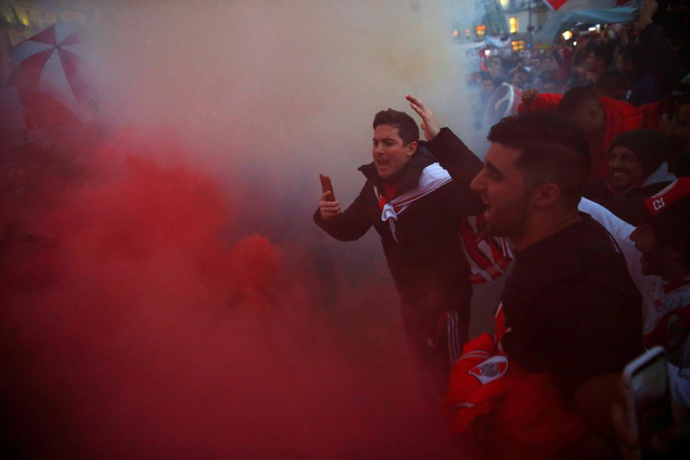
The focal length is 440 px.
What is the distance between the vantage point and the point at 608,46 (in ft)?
17.2

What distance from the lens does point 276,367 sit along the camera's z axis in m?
2.79

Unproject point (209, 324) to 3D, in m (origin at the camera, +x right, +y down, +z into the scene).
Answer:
(-0.83, 0.57, 2.70)

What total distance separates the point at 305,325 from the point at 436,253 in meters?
1.18

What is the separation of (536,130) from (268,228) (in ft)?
7.21

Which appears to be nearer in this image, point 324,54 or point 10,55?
point 10,55

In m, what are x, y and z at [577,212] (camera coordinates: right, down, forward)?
(0.73, -0.06, 1.39)

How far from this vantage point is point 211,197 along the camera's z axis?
2908 mm

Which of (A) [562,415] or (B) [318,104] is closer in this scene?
(A) [562,415]

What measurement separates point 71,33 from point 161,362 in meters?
1.94

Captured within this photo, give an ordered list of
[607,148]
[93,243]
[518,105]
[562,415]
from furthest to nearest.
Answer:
[518,105] > [607,148] > [93,243] > [562,415]

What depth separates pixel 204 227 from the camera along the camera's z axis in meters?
2.81

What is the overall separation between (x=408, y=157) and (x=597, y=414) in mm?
1608

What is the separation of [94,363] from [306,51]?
7.73ft

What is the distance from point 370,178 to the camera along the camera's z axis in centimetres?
251

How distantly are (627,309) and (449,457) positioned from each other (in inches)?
69.2

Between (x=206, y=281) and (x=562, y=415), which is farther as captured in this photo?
(x=206, y=281)

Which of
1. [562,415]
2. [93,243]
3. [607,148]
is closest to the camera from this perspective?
[562,415]

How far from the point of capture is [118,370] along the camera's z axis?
2.49 meters

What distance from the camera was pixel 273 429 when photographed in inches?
101

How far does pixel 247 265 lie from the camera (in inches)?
114

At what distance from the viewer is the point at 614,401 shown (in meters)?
1.02

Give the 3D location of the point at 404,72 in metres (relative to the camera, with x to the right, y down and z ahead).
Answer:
(0.47, -1.24, 3.49)
